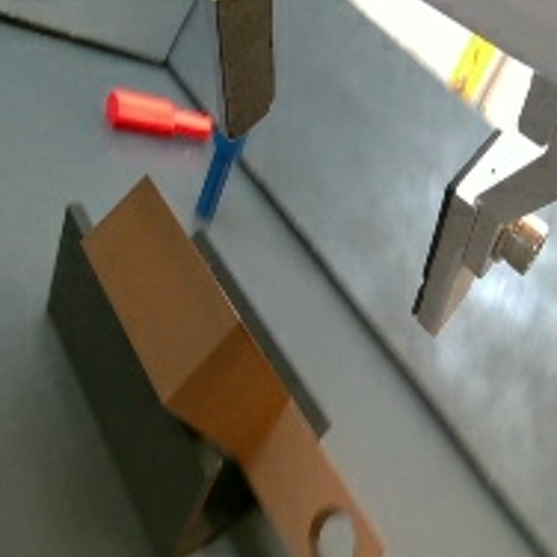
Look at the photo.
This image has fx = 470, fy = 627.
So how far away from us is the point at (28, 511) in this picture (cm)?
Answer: About 17.5 centimetres.
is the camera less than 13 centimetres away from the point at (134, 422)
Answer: No.
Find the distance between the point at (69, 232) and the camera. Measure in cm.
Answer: About 21.7 centimetres.
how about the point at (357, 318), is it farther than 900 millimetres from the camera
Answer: No.
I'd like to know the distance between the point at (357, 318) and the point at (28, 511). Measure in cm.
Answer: About 27.1 centimetres.
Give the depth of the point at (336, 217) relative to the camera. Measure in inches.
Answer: About 16.7 inches.
